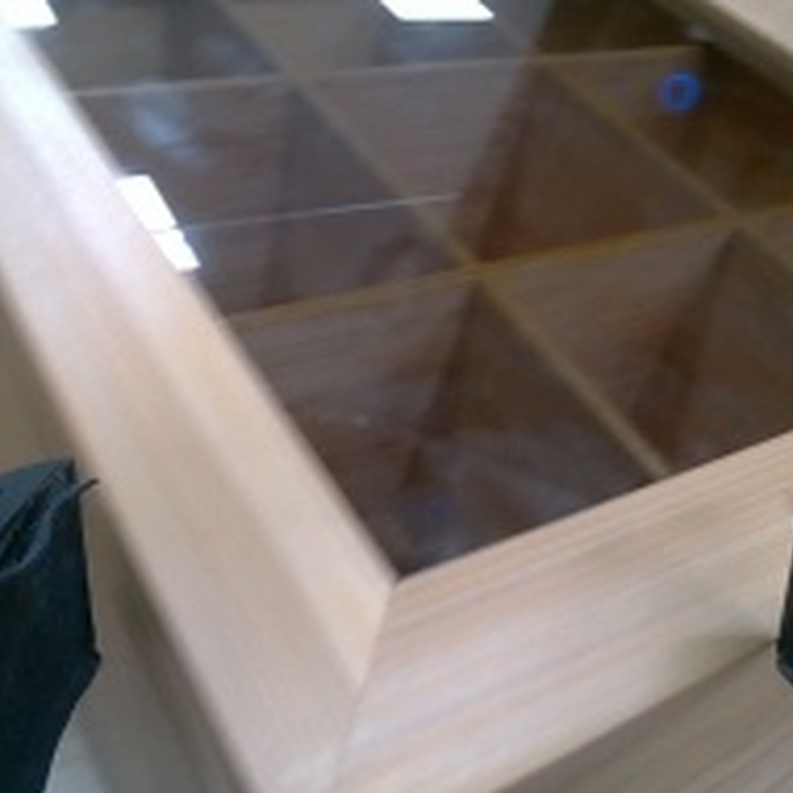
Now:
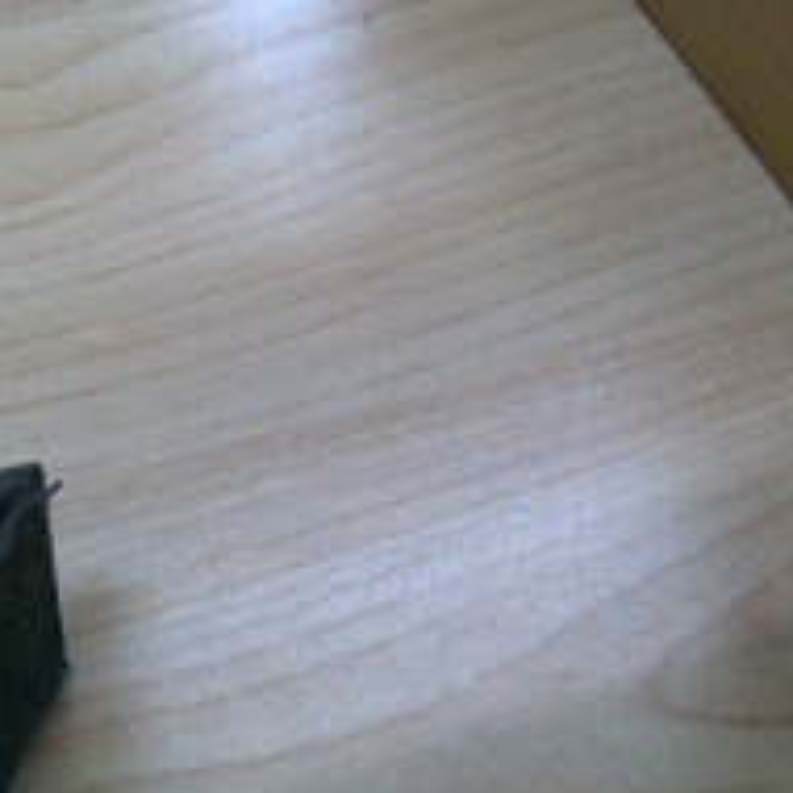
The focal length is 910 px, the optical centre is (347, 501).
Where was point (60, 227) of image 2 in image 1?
out of view
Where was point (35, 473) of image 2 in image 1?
on the gripper
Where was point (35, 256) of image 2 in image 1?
out of view
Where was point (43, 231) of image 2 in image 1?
out of view
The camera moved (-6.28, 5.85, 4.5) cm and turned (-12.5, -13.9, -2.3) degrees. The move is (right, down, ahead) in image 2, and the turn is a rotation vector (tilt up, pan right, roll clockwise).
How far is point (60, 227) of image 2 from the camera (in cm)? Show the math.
Same point in image 1: out of view, so can't triangulate
Depth by eye ≈ 12.7 cm
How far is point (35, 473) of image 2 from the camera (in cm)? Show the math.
Same point in image 1: it moves with the camera, so can't triangulate
Depth by eye ≈ 8.7 cm
